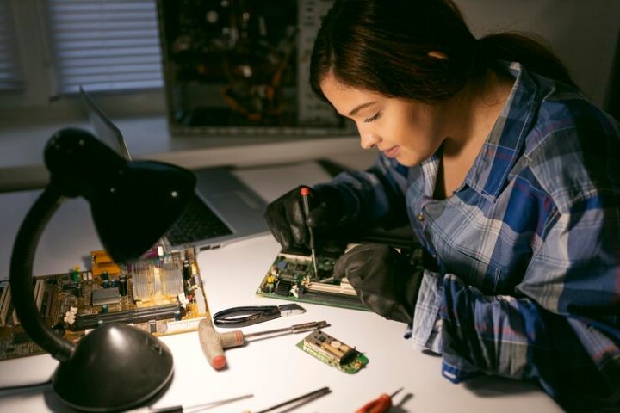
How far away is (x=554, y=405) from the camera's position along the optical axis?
844 millimetres

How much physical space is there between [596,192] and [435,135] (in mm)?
351

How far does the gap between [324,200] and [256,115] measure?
2.65 feet

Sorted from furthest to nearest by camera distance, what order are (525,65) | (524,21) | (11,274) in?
(524,21) > (525,65) > (11,274)

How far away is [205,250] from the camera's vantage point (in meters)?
1.29

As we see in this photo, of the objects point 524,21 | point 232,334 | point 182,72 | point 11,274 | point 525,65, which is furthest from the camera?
point 182,72

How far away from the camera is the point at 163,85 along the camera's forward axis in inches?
92.9

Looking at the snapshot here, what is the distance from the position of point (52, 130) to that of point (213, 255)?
1188 millimetres

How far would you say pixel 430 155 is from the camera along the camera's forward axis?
1.16m

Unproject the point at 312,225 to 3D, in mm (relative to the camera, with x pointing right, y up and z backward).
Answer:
(5, -43, -1190)

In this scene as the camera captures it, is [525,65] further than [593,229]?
Yes

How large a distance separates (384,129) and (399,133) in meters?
0.03

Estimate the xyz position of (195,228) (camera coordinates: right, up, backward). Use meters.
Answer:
(-0.30, -0.06, -1.38)

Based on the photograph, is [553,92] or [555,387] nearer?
[555,387]

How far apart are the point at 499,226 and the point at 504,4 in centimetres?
86

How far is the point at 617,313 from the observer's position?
0.85m

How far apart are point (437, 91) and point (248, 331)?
567mm

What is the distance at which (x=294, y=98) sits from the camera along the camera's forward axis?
206cm

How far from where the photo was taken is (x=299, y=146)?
77.9 inches

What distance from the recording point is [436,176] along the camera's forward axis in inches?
49.6

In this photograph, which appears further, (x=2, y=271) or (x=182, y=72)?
(x=182, y=72)

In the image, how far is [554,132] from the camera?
925 mm

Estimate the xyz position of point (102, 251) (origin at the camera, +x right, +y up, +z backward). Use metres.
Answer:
(-0.46, -0.10, -1.17)
